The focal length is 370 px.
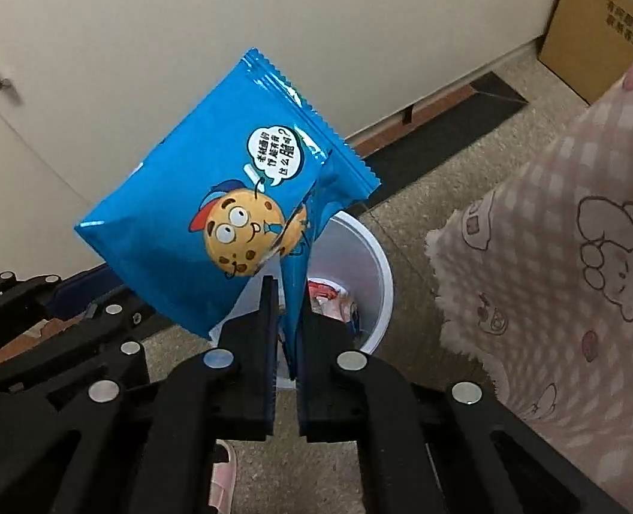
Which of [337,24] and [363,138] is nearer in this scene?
[337,24]

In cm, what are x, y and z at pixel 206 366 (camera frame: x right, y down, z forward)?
(-2.4, 2.6, 7.9)

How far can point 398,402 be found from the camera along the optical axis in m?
0.07

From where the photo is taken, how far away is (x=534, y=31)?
2.636 feet

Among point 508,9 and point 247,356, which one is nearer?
point 247,356

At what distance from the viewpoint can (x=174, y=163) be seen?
0.326ft

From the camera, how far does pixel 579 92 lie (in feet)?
2.76

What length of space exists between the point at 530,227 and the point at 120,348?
0.798 ft

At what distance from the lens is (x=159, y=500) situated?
45 mm

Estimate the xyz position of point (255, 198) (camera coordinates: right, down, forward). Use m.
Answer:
(-0.018, -0.018, 0.110)

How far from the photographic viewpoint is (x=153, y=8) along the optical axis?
0.31 m

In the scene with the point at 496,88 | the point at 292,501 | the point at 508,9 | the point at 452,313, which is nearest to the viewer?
the point at 452,313

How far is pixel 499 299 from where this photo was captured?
13.04 inches

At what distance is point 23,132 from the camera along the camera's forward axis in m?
0.33

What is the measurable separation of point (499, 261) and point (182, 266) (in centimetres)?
26.3

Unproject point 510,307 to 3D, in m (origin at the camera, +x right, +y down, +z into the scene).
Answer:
(0.187, 0.055, 0.322)

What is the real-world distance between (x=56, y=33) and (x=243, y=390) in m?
0.41

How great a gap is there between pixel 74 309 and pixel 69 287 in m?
0.01

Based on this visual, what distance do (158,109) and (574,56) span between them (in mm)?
1110

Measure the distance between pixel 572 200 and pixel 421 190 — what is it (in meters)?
0.63

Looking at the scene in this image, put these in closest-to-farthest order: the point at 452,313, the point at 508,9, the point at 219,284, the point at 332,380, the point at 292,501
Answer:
the point at 332,380 → the point at 219,284 → the point at 452,313 → the point at 292,501 → the point at 508,9

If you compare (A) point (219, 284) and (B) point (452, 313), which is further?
(B) point (452, 313)

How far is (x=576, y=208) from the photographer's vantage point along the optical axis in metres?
0.17
